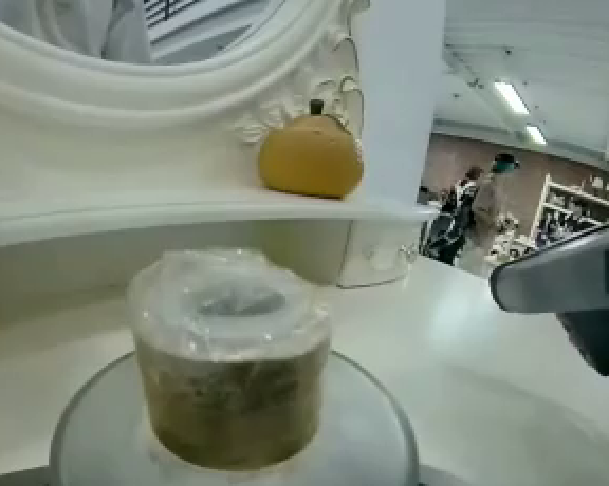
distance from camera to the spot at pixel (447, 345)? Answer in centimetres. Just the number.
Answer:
27.3
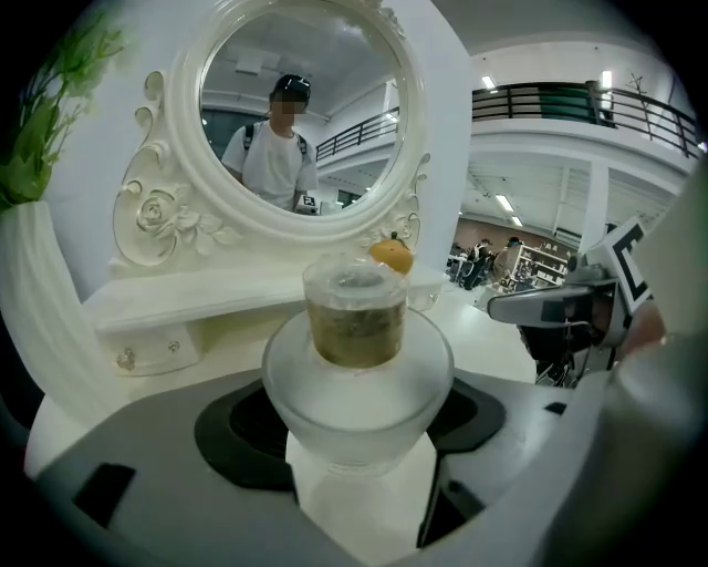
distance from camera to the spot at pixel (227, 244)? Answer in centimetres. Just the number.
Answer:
22.4
